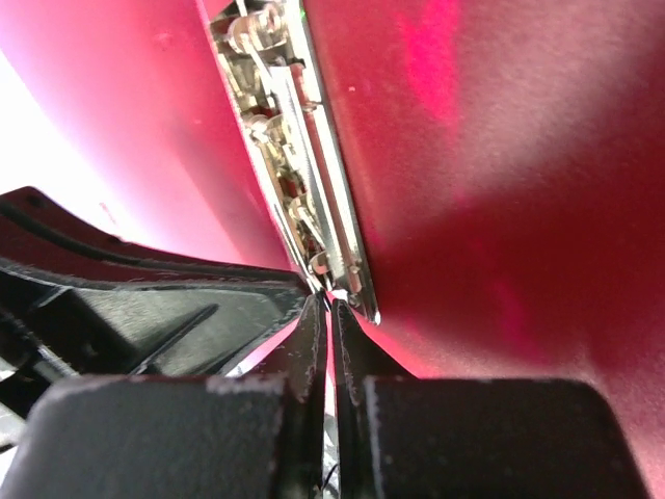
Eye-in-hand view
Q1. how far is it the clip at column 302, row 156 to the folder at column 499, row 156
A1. ~2.1 inches

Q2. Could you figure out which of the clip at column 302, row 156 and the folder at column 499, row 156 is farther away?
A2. The clip sits farther back.

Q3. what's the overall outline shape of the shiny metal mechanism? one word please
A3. rectangular

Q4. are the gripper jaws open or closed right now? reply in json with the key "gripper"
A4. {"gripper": "closed"}

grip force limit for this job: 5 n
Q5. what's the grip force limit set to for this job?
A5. the grip force limit is 5 n.

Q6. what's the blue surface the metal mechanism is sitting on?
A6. the surface around the metal mechanism is red, not blue.

